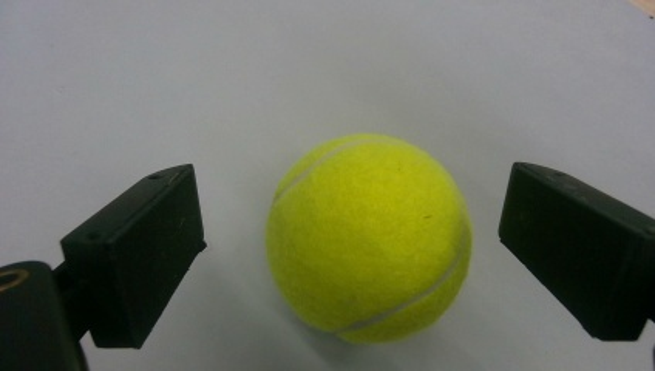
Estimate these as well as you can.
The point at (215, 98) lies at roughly 161 millimeters from the camera.
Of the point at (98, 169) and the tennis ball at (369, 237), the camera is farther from the point at (98, 169).
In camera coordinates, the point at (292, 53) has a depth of 170 millimeters.
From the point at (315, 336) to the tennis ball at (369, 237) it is 71 millimeters.
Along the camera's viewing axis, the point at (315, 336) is 135 millimeters out.
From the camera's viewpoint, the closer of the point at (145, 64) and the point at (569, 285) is the point at (569, 285).
